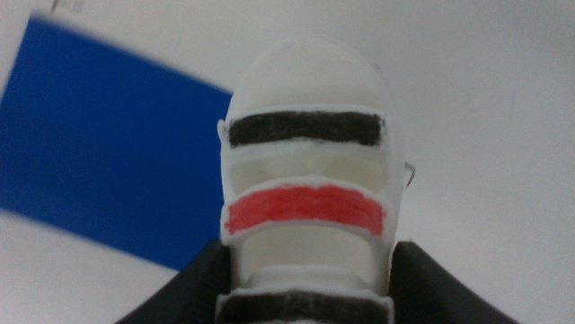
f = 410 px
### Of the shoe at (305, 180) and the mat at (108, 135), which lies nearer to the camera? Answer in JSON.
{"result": "shoe"}

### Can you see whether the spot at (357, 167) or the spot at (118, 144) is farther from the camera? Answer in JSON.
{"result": "spot at (118, 144)"}

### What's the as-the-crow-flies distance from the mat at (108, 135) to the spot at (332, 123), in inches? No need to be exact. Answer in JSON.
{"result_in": 6}

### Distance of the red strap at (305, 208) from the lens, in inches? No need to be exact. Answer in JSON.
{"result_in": 4}

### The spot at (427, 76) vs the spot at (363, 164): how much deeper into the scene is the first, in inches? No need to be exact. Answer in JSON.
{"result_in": 5}

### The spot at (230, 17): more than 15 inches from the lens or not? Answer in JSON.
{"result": false}

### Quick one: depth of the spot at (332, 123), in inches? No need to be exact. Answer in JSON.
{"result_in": 4}

